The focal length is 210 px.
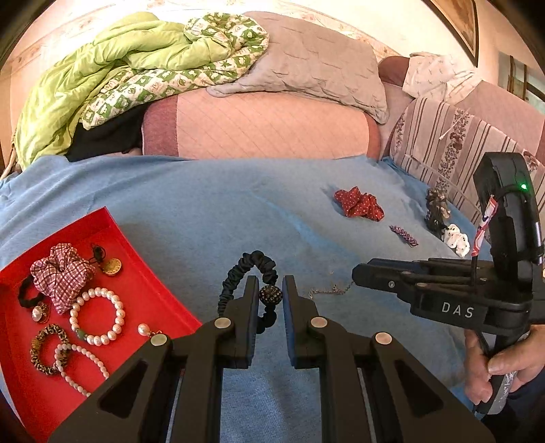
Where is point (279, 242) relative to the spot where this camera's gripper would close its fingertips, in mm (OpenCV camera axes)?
(11, -15, 155)

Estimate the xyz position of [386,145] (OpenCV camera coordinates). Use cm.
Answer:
(46.5, -33.0, 70.4)

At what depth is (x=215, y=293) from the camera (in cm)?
20.7

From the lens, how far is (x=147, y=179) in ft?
1.19

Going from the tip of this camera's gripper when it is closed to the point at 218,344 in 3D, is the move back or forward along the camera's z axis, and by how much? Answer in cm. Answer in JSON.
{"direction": "back", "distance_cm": 6.3}

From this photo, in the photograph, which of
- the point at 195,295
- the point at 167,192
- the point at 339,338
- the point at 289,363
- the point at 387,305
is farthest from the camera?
the point at 167,192

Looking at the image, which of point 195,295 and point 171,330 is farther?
point 195,295

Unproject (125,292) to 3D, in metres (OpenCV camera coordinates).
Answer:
(-0.156, 0.069, 0.177)

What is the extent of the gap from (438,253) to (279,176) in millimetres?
379

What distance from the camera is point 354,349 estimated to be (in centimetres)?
6.5

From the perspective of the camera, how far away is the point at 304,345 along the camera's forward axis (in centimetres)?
6.9

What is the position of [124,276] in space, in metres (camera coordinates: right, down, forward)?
(-0.167, 0.056, 0.191)

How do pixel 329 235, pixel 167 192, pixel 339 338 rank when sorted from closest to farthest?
pixel 339 338, pixel 329 235, pixel 167 192

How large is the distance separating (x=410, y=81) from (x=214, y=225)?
0.89 meters

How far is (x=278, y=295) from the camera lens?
117mm

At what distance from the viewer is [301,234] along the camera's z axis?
0.998ft

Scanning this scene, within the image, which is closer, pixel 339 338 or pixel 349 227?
pixel 339 338

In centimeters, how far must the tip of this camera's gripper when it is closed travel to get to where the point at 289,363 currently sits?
9.3

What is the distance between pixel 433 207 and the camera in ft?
1.38

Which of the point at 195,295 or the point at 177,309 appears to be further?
the point at 195,295

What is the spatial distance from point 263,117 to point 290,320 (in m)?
0.54

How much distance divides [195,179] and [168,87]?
27.5cm

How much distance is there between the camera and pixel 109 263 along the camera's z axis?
7.57 inches

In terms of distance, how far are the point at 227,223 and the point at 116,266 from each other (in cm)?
16.6

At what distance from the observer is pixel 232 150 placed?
0.52 m

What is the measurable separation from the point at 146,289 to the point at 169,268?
0.128ft

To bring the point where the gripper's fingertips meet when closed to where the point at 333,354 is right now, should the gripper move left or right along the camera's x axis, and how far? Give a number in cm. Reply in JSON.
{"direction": "right", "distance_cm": 2.1}
